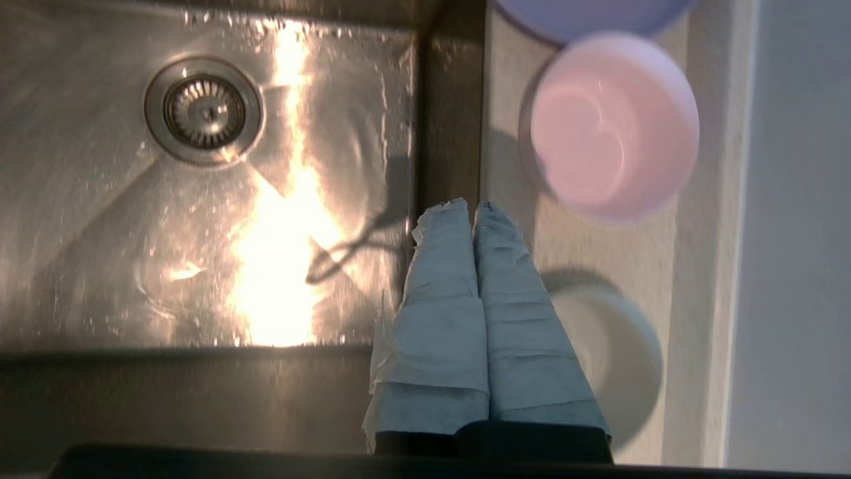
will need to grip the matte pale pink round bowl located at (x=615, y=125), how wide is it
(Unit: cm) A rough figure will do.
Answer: about 12 cm
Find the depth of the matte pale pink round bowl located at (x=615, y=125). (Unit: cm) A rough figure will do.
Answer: about 32 cm
